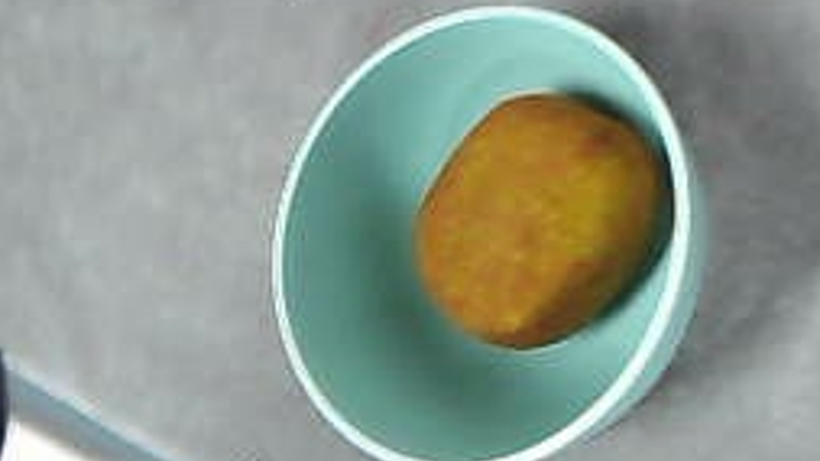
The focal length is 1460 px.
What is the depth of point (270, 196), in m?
0.470
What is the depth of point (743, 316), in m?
0.389
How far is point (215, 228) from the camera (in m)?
0.477
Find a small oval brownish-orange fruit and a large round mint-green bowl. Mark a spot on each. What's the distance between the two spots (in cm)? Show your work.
Small oval brownish-orange fruit: pixel (539, 212), depth ≈ 37.5 cm
Large round mint-green bowl: pixel (439, 404), depth ≈ 38.5 cm
Gap in the image plane ≈ 5.8 cm
Depth gap = 38.5 - 37.5 = 1.0 cm
Total distance = √(gap in the image plane² + depth gap²) = √(5.8² + 1.0²) = 5.9 cm
